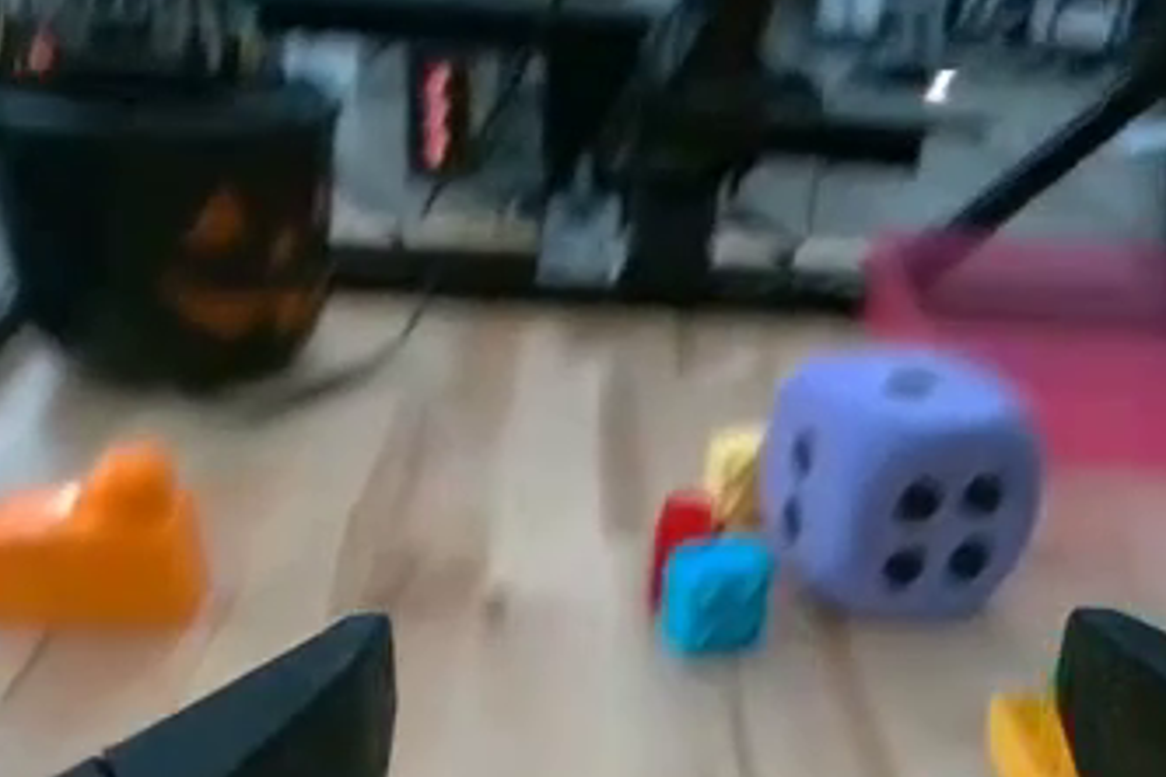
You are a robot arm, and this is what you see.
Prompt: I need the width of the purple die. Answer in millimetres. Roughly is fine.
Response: 101

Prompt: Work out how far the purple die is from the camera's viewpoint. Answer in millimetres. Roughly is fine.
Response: 385

